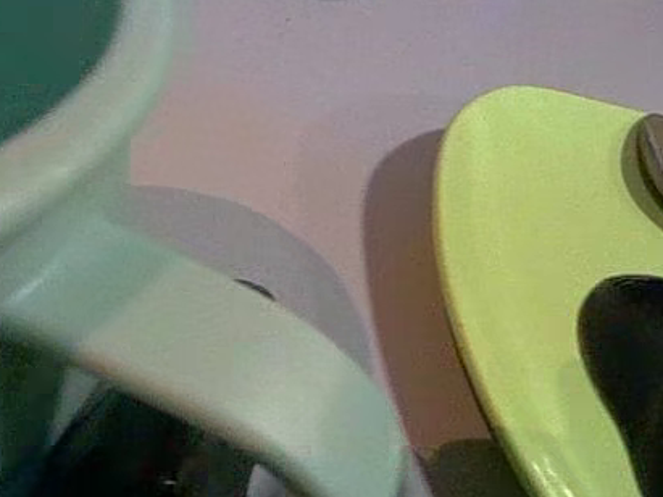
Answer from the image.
Report the depth value at the plate located at (550, 247). No need to be exact. Spell it out.
Answer:
six inches
Could you estimate how far the spot at pixel (497, 44) is from the camera? No need to be exact. Spell it out.
Answer:
eleven inches
Tell me the distance from the viewpoint to the spot at pixel (291, 187). No need to be exact. Spell it out.
Answer:
seven inches
Out of the spot at pixel (316, 94) and the spot at pixel (349, 307), which is closer in?
Answer:
the spot at pixel (349, 307)
